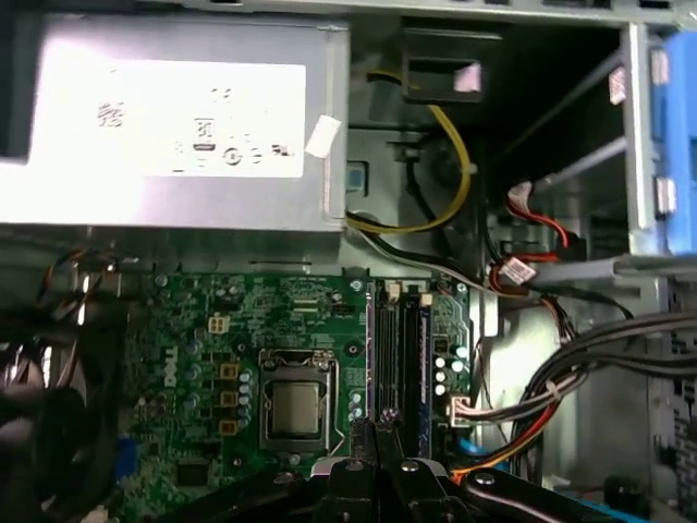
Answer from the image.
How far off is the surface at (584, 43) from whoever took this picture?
0.178 m
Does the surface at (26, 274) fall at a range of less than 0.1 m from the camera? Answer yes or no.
no
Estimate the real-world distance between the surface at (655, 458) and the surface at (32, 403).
0.389 m
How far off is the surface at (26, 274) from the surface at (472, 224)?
0.267 m
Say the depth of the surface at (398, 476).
0.097 m
